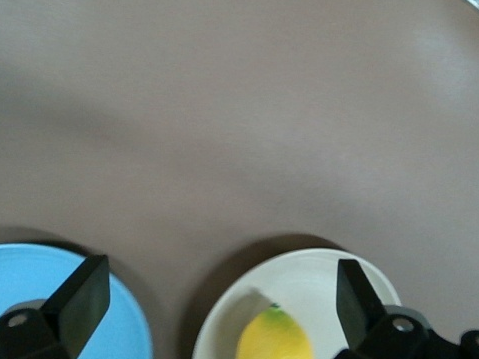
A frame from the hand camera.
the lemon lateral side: Right
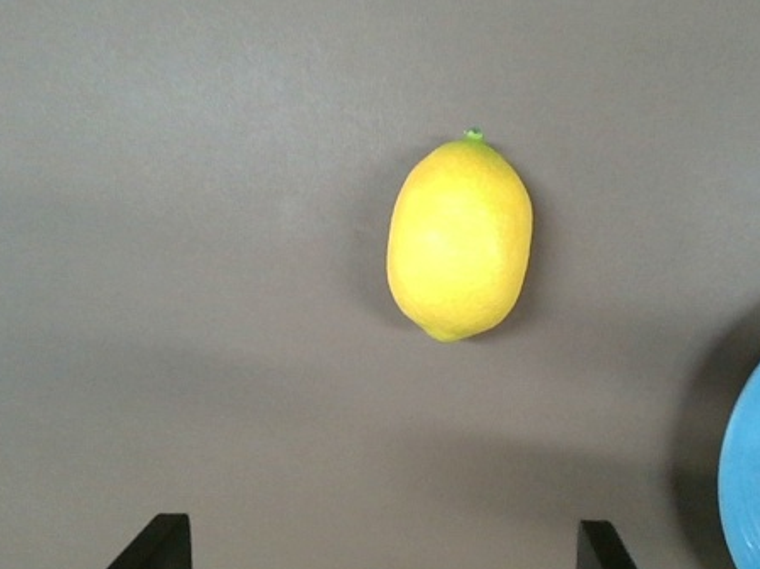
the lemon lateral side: Right
